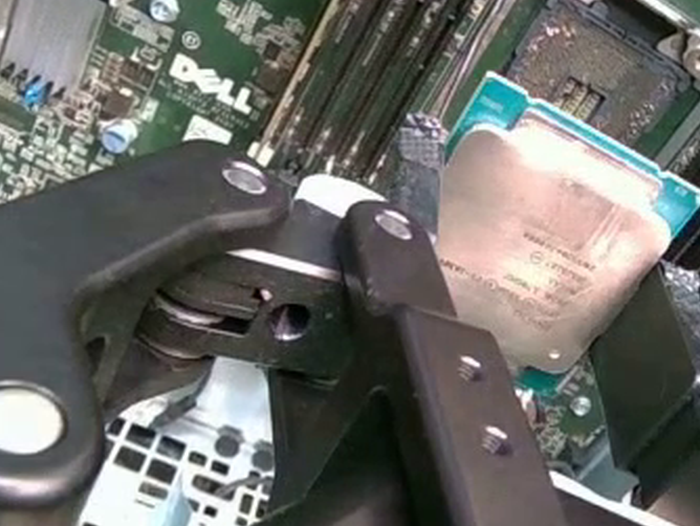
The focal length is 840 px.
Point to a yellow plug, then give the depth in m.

Not found

If I'm looking through this camera, how far away is the spot at pixel [457, 93] in m? Number only.

0.259

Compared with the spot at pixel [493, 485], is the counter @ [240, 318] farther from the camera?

Not visible

depth from camera for the cpu @ [558, 221]
Answer in m. Number only.

0.138

